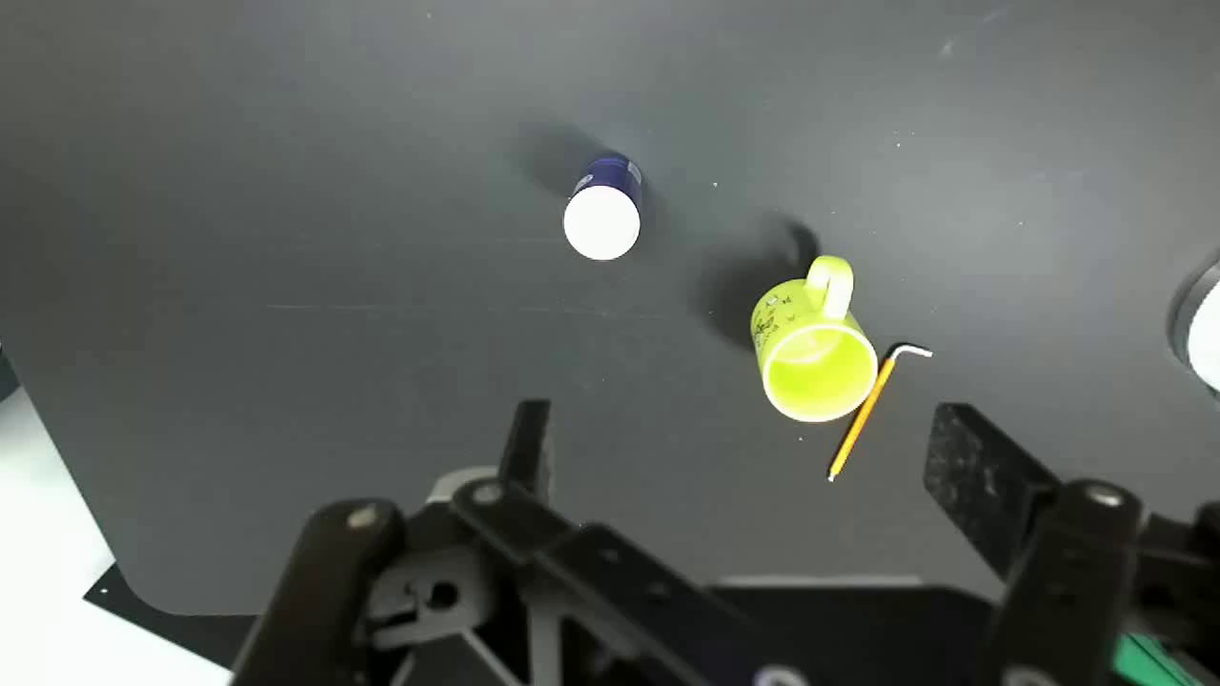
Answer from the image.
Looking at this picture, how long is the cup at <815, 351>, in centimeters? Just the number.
12.1
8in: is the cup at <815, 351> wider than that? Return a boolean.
false
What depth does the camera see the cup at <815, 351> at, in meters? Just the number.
0.608
